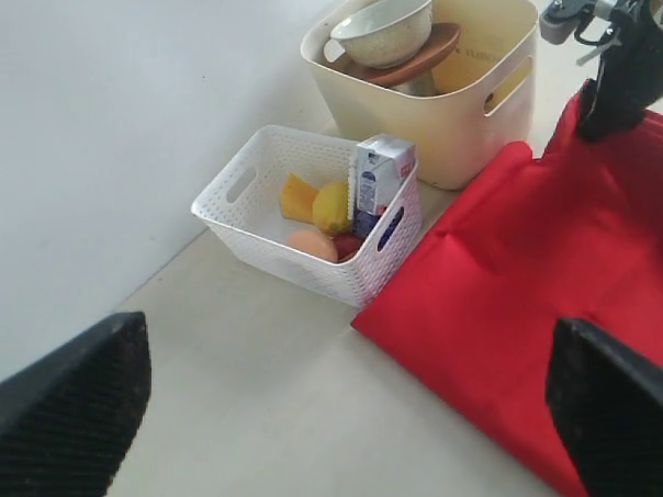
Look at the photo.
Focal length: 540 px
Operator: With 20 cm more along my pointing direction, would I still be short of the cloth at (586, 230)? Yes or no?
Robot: yes
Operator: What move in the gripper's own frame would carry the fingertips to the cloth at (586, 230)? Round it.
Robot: 22 cm to the right / 12 cm down / 37 cm forward
